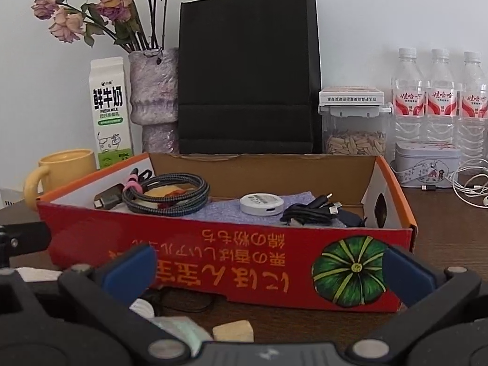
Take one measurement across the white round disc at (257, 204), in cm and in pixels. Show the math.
True size ~ 4.0 cm
Opposite edges: (240, 204), (283, 204)
Size in pixels = 283 - 240 = 43 px
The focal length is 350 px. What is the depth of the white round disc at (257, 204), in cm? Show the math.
Distance = focal length * true size / size in pixels = 350 * 4.0 / 43 = 32.6 cm
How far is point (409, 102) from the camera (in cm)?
57.2
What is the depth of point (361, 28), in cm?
61.4
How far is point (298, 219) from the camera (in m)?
0.28
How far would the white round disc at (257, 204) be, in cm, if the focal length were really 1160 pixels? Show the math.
Distance = focal length * true size / size in pixels = 1160 * 4.0 / 43 = 107.9 cm
